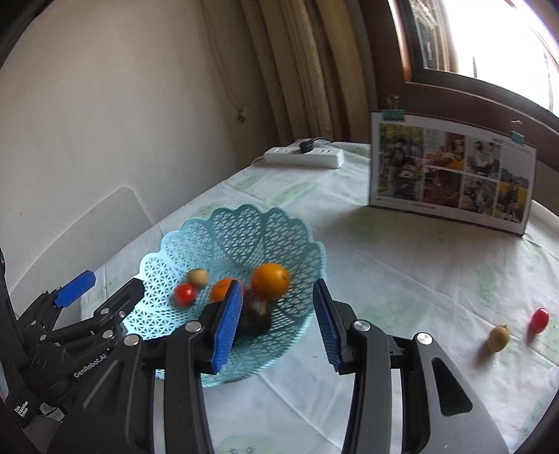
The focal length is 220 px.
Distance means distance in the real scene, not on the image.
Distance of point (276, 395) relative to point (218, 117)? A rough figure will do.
about 79 cm
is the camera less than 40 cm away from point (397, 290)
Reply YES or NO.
YES
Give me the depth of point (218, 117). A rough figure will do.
about 68 cm
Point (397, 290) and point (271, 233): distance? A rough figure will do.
about 16 cm
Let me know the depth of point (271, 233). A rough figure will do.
about 25 cm
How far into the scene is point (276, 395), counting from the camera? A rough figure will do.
about 14 cm
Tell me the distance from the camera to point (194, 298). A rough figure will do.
about 22 cm
